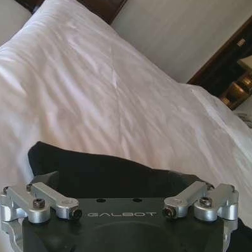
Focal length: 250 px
Prompt: depth from camera for the surface at (x=23, y=140)
(in metres) A rough figure will do.
Response: 0.3

Prompt: How far does the camera sit from the surface at (x=151, y=53) (metres)? A rough figure will do.
Response: 3.7

Prompt: What distance is the surface at (x=249, y=112) from the camera at (metres)? A rough figure will do.
Response: 2.7

Prompt: Depth of the surface at (x=6, y=121) from the viewer (metres)? A rough figure will do.
Response: 0.3

Prompt: Which object lies further away from the lens, the surface at (x=99, y=129) or the surface at (x=183, y=27)?
Response: surface at (x=183, y=27)

Prompt: Find the depth of the surface at (x=154, y=56). (in metres) A rough figure will do.
Response: 3.7

Prompt: how far apart the surface at (x=183, y=27) and the surface at (x=23, y=140)
(in metres) A rough figure will do.
Response: 3.6

